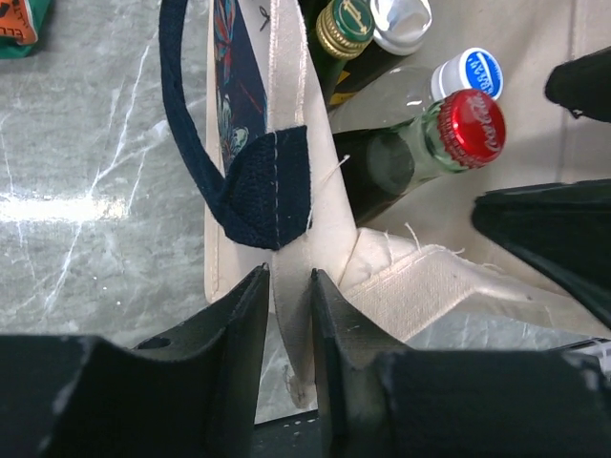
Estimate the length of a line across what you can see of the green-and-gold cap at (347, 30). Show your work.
Physical size ≈ 2.9 cm
Endpoints: (316, 30), (373, 30)
Size in the image = 373 − 316 = 57 px
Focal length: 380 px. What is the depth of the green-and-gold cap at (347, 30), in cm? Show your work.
Distance from the camera = focal length × physical size / size in the image = 380 × 2.9 / 57 = 19.3 cm
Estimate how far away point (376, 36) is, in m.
0.24
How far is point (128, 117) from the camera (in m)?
0.31
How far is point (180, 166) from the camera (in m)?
0.33
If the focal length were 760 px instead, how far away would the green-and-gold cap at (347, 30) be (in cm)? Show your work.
Distance from the camera = focal length × physical size / size in the image = 760 × 2.9 / 57 = 38.7 cm
